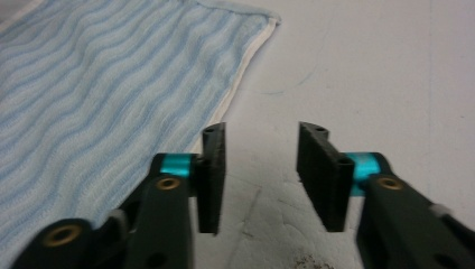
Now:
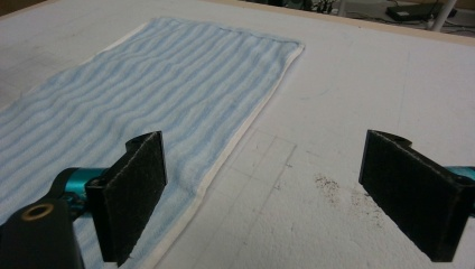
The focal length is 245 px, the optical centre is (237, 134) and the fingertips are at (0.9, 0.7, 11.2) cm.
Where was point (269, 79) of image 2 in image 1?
[213, 89]
